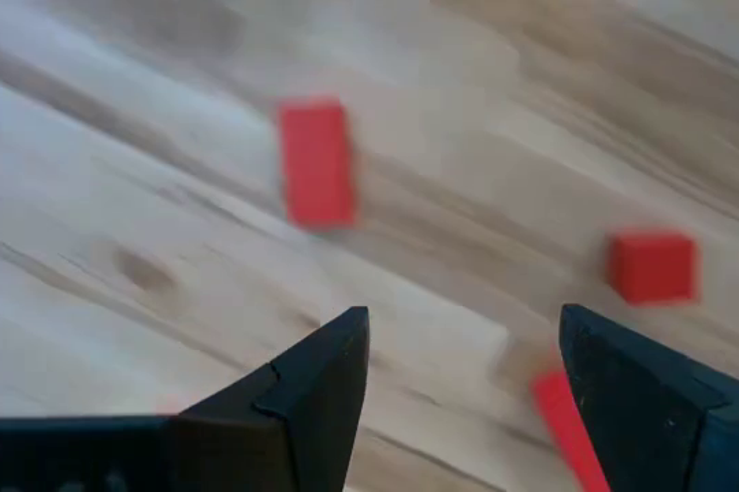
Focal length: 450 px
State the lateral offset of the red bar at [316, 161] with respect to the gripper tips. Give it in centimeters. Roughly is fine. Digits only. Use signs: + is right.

-7

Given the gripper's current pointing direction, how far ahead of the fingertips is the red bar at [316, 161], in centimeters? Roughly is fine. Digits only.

13

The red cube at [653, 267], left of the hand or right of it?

right

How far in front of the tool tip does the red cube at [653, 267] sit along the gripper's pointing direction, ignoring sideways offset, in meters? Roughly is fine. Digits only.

0.08

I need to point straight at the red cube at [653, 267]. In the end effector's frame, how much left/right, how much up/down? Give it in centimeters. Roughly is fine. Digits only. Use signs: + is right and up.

(9, -2)

